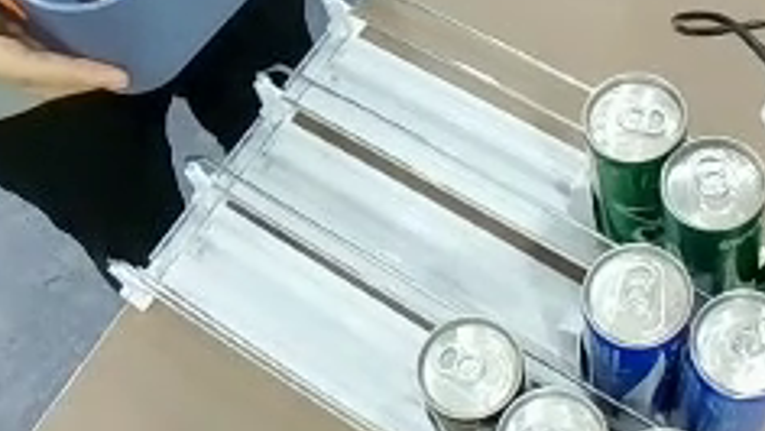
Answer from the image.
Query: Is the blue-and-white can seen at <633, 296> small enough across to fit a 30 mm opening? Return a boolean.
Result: false
